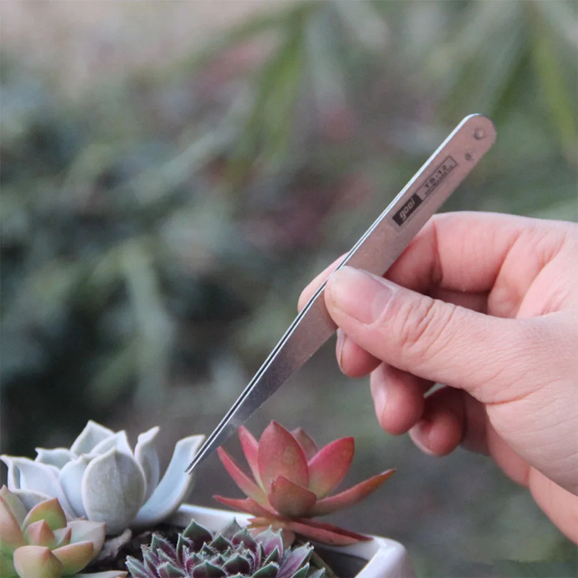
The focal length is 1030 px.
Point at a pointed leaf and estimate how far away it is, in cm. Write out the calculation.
Position in the image: (171, 484)
Opposite edges: (148, 525), (198, 435)
Size in the image = √((198 − 148)² + (525 − 435)²) = 103 px
Physical size ≈ 2.7 cm
Depth = focal length × physical size / size in the image = 1030 × 2.7 / 103 = 27.0 cm
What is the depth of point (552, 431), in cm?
27.1
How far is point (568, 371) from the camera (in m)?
0.26
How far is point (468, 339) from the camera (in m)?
0.27
